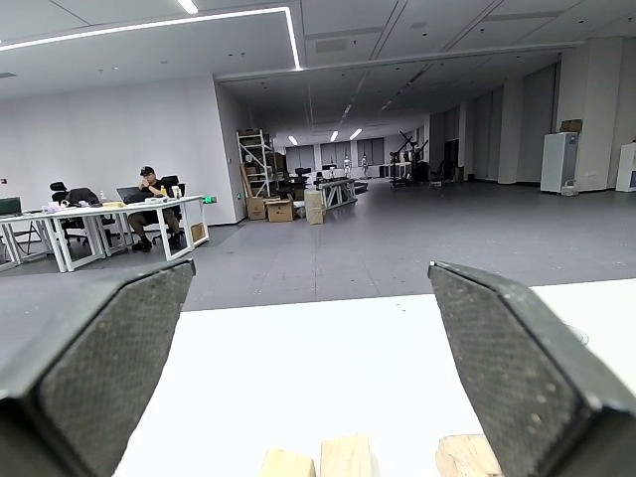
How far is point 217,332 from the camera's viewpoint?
0.432 metres

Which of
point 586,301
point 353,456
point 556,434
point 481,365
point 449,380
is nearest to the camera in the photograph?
point 556,434

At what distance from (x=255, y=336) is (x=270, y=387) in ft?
0.350

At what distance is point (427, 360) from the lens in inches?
13.32

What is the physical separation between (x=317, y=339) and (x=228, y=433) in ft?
0.517

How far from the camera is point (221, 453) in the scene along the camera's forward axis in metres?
0.247

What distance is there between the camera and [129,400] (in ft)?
0.214

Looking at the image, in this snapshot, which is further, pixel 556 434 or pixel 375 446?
pixel 375 446

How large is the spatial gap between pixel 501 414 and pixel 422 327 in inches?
14.22

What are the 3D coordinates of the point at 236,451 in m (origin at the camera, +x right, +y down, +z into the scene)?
(-0.067, 0.162, 0.248)

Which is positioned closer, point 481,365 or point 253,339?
point 481,365

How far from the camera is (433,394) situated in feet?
0.950

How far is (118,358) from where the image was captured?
0.063 m

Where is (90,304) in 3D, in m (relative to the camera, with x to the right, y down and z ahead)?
(-0.045, 0.010, 0.060)

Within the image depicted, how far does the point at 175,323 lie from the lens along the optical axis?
8.6cm

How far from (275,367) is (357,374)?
0.309 feet

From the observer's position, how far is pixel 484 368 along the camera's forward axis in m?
0.068

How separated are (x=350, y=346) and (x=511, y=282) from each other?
32.5 cm

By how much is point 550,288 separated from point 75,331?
0.582m

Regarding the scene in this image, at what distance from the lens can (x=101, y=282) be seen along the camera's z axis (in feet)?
0.218

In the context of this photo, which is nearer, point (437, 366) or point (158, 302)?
point (158, 302)

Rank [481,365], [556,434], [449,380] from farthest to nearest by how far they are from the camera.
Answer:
[449,380] > [481,365] > [556,434]

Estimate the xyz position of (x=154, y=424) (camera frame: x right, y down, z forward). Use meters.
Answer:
(-0.152, 0.159, 0.282)
